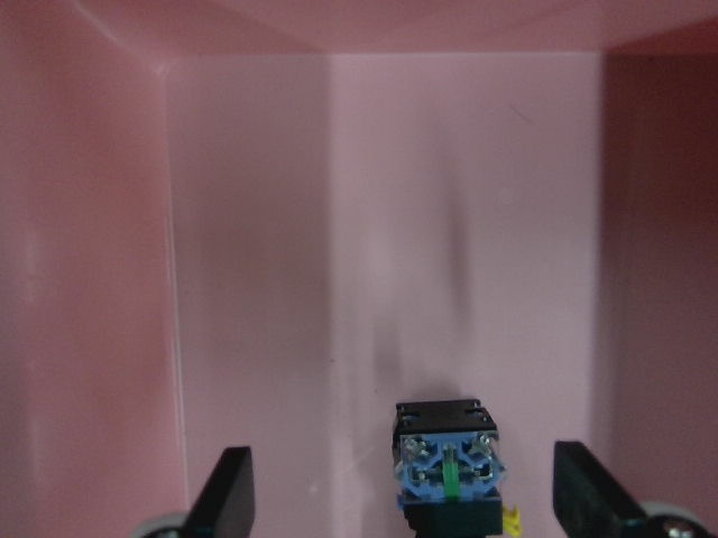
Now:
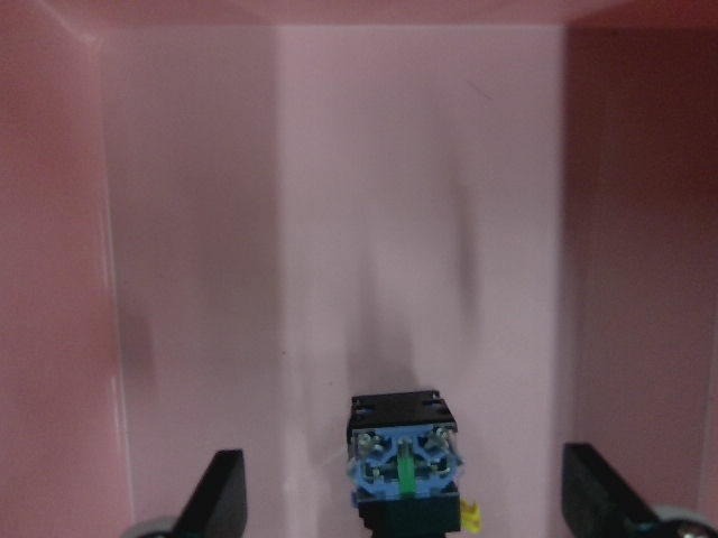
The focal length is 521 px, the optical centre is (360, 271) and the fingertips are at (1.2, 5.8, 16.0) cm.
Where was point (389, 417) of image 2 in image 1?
[434, 424]
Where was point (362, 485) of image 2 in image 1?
[409, 488]
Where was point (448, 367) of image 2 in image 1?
[488, 377]
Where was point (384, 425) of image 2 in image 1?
[429, 431]
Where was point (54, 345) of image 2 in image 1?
[126, 343]
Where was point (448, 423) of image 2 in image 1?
[490, 430]
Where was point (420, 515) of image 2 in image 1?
[464, 518]
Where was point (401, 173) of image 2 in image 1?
[444, 191]
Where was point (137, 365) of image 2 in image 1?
[194, 365]
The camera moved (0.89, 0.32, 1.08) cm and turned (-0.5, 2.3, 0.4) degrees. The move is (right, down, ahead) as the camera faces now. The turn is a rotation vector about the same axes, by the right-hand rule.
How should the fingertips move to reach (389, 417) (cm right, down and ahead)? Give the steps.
In image 1: (434, 424)
Lens distortion: small
Without the rotation = (434, 424) rotated by (0.5, -2.3, -0.4) degrees = (414, 418)
Shift in x = 414 - 389 = 25 px
Pixels from centre = 414 - 360 = 54 px
Depth = (focal length * move right - pixels from centre * move ahead) / shift = (521 * 0.89 - 54 * 1.08) / 25 = (463.69 - 58.32) / 25 = 405.37 / 25 = 16.2 cm
Right of the camera = (x - centre x) * depth / focal length = (389 - 360) * 16.2 / 521 = 0.9 cm
Down from the camera = (y - centre y) * depth / focal length = (417 - 271) * 16.2 / 521 = 4.5 cm
From the fingertips = (right, down, depth) - fingertips = (0.9, 4.5, 16.2) - (1.2, 5.8, 16.0) = (-0.3, -1.3, 0.2) cm
Between the fingers? maybe
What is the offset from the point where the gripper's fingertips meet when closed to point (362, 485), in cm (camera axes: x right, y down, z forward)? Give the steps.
In image 1: (409, 488)
Lens distortion: small
Without the rotation = (409, 488) rotated by (0.5, -2.3, -0.4) degrees = (389, 482)
Shift in x = 389 - 362 = 27 px
Pixels from centre = 389 - 360 = 29 px
Depth = (focal length * move right - pixels from centre * move ahead) / shift = (521 * 0.89 - 29 * 1.08) / 27 = (463.69 - 31.32) / 27 = 432.37 / 27 = 16.0 cm
Right of the camera = (x - centre x) * depth / focal length = (362 - 360) * 16.0 / 521 = 0.1 cm
Down from the camera = (y - centre y) * depth / focal length = (485 - 271) * 16.0 / 521 = 6.6 cm
From the fingertips = (right, down, depth) - fingertips = (0.1, 6.6, 16.0) - (1.2, 5.8, 16.0) = (-1.1, 0.8, 0.0) cm
Between the fingers? yes
